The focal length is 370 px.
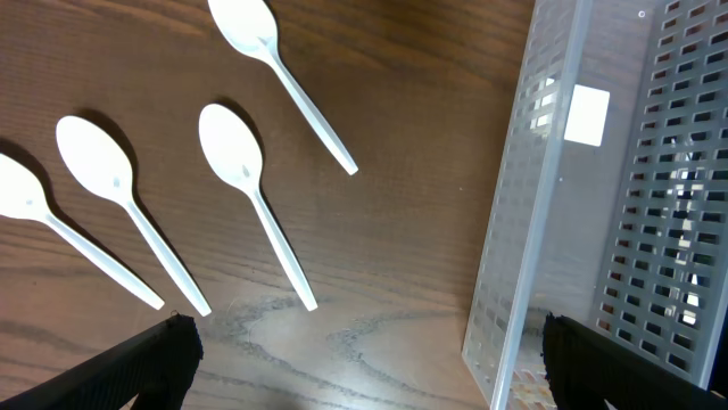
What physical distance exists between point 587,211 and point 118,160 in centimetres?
36.3

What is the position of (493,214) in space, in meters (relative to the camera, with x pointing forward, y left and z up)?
(0.291, -0.100, -0.007)

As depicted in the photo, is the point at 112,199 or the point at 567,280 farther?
the point at 567,280

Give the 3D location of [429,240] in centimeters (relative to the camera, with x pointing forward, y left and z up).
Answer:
(29.3, -5.0, -2.8)

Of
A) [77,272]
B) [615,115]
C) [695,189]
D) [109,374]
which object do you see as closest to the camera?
[109,374]

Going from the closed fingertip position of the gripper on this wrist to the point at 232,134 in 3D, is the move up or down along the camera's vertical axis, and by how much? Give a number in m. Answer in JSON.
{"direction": "up", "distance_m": 0.085}

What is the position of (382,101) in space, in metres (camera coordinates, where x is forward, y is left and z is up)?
(0.283, -0.012, 0.079)

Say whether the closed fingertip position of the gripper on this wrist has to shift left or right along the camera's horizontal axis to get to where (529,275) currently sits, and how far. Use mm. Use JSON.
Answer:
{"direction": "right", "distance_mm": 95}

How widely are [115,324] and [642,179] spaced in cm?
41.9

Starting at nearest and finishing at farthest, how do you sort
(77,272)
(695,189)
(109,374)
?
(109,374) → (695,189) → (77,272)

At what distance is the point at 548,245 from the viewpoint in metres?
0.301

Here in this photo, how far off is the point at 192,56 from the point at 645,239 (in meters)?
0.360

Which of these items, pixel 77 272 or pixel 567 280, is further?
pixel 567 280

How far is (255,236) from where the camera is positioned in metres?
0.280

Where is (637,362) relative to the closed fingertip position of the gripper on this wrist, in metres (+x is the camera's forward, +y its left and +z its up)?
(-0.029, -0.050, 0.005)

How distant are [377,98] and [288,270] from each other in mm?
148

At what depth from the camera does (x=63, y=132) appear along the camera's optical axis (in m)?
0.255

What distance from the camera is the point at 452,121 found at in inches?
11.40

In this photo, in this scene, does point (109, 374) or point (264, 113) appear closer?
point (109, 374)

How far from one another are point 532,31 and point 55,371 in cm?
44.4

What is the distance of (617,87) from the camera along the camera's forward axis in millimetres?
298

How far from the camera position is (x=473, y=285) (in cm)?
29.9

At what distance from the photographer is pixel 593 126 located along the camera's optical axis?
29.9 cm

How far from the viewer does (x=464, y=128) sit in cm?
29.1

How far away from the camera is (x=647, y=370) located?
0.064m

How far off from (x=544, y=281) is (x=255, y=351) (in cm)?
23.8

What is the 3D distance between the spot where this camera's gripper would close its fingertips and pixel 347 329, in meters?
0.207
